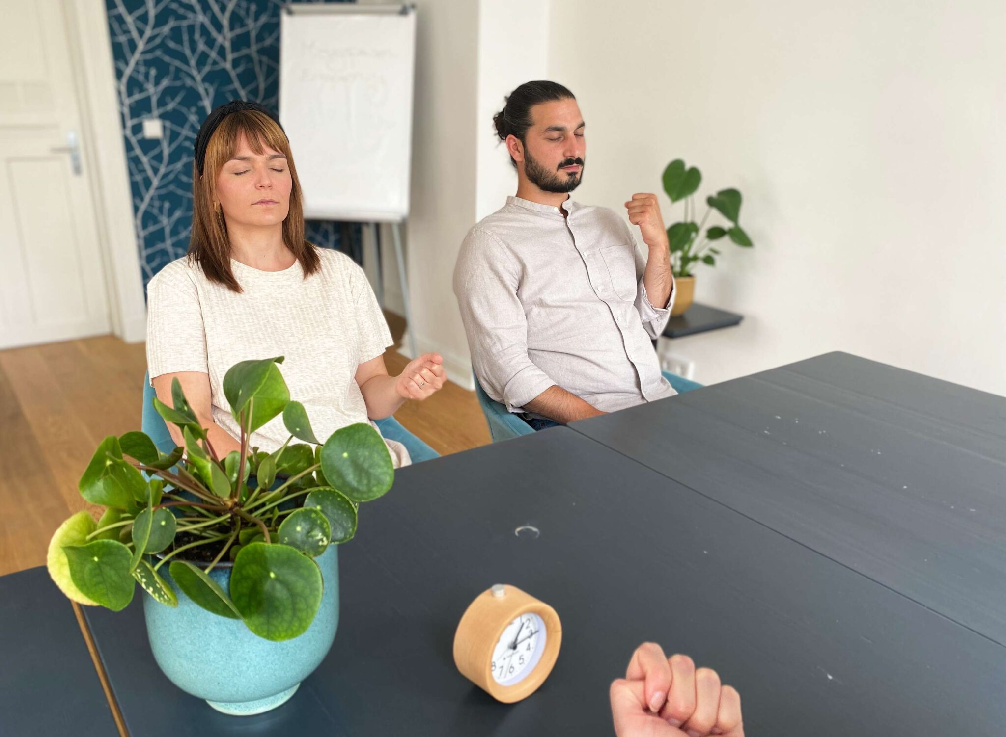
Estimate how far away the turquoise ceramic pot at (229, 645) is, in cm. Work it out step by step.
Edges: (153, 657), (339, 608)
Real size ≈ 17.3 cm
Size in pixels = √((339 - 153)² + (657 - 608)²) = 192 px
Focal length ≈ 810 px
Distance = focal length × real size / size in pixels = 810 × 17.3 / 192 = 73.0 cm
